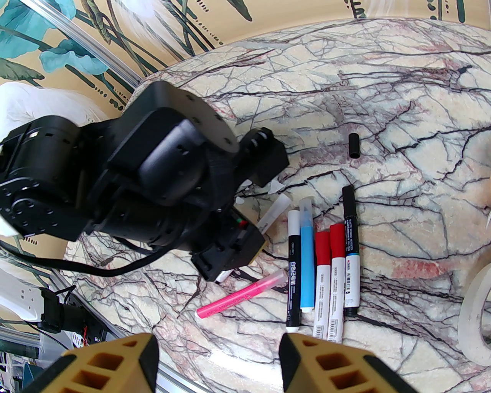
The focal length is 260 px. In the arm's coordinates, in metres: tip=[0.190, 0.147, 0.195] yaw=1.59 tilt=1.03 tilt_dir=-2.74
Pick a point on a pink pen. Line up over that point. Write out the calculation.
Pink pen: at (241, 297)
Going straight down, the gripper lands at: (321, 311)
Error right in the image ≈ -0.097 m
Error up in the image ≈ 0.025 m
Image right, in the arm's axes = (cos(yaw), sin(yaw)) = (cos(1.59), sin(1.59)) = (-0.019, 1.000)
Image up, in the arm's axes = (-sin(yaw), cos(yaw)) = (-1.000, -0.019)
Move = error right · image right + error up · image up = -0.097 · (-0.019, 1.000) + 0.025 · (-1.000, -0.019) = (-0.023, -0.097) m
Target = tip + move = (0.190, 0.147) + (-0.023, -0.097) = (0.167, 0.050) m
Distance to move = √((-0.023)² + (-0.097)²) = 0.100 m
Lined up already (within 0.02 m)? 0.100 ≥ 0.02, so no
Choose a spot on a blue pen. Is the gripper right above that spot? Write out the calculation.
Blue pen: at (307, 257)
Going straight down, the gripper lands at: (321, 311)
Error right in the image ≈ -0.013 m
Error up in the image ≈ 0.062 m
Image right, in the arm's axes = (cos(yaw), sin(yaw)) = (cos(1.59), sin(1.59)) = (-0.019, 1.000)
Image up, in the arm's axes = (-sin(yaw), cos(yaw)) = (-1.000, -0.019)
Move = error right · image right + error up · image up = -0.013 · (-0.019, 1.000) + 0.062 · (-1.000, -0.019) = (-0.062, -0.014) m
Target = tip + move = (0.190, 0.147) + (-0.062, -0.014) = (0.128, 0.133) m
Distance to move = √((-0.062)² + (-0.014)²) = 0.064 m
Lined up (within 0.02 m)? 0.064 ≥ 0.02, so no
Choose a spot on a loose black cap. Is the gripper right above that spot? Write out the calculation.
Loose black cap: at (355, 145)
Going straight down, the gripper lands at: (321, 311)
Error right in the image ≈ 0.072 m
Error up in the image ≈ 0.188 m
Image right, in the arm's axes = (cos(yaw), sin(yaw)) = (cos(1.59), sin(1.59)) = (-0.019, 1.000)
Image up, in the arm's axes = (-sin(yaw), cos(yaw)) = (-1.000, -0.019)
Move = error right · image right + error up · image up = 0.072 · (-0.019, 1.000) + 0.188 · (-1.000, -0.019) = (-0.189, 0.068) m
Target = tip + move = (0.190, 0.147) + (-0.189, 0.068) = (0.001, 0.215) m
Distance to move = √((-0.189)² + 0.068²) = 0.201 m
Lined up (within 0.02 m)? 0.201 ≥ 0.02, so no
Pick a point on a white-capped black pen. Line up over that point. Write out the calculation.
White-capped black pen: at (293, 268)
Going straight down, the gripper lands at: (321, 311)
Error right in the image ≈ -0.029 m
Error up in the image ≈ 0.053 m
Image right, in the arm's axes = (cos(yaw), sin(yaw)) = (cos(1.59), sin(1.59)) = (-0.019, 1.000)
Image up, in the arm's axes = (-sin(yaw), cos(yaw)) = (-1.000, -0.019)
Move = error right · image right + error up · image up = -0.029 · (-0.019, 1.000) + 0.053 · (-1.000, -0.019) = (-0.052, -0.030) m
Target = tip + move = (0.190, 0.147) + (-0.052, -0.030) = (0.138, 0.117) m
Distance to move = √((-0.052)² + (-0.030)²) = 0.060 m
Lined up already (within 0.02 m)? 0.060 ≥ 0.02, so no
